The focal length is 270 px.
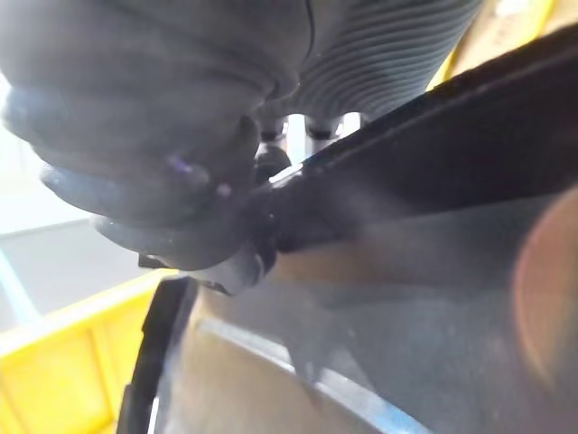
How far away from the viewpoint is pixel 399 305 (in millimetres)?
98

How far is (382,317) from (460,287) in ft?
0.093

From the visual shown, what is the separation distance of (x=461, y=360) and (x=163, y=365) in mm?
172

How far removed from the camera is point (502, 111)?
74 millimetres

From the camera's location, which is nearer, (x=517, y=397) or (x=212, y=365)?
(x=517, y=397)

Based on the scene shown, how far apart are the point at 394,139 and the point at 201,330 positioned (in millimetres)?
138

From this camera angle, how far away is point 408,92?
4.01 inches

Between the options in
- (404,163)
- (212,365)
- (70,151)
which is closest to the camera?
(70,151)

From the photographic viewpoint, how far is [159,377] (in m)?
0.179

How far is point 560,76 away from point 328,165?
6.6 centimetres

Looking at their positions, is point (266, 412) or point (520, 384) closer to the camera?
point (520, 384)

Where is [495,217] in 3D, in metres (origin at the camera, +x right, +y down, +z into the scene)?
(0.066, -0.003, 0.083)

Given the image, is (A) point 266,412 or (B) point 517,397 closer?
(B) point 517,397

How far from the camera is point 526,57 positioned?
0.068 metres

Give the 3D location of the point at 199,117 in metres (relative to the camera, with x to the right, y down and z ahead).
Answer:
(-0.019, -0.025, 0.063)

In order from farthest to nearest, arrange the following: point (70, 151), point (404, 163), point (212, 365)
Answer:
1. point (212, 365)
2. point (404, 163)
3. point (70, 151)

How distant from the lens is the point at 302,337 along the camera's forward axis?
120 millimetres

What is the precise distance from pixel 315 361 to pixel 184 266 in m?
0.067

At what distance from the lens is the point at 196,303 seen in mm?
162

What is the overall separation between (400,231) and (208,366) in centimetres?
12.0

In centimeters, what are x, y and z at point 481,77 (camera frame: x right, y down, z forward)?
(5.5, -4.1, 7.3)

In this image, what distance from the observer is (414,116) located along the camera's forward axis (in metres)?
0.084

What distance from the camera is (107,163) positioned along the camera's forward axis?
0.199ft
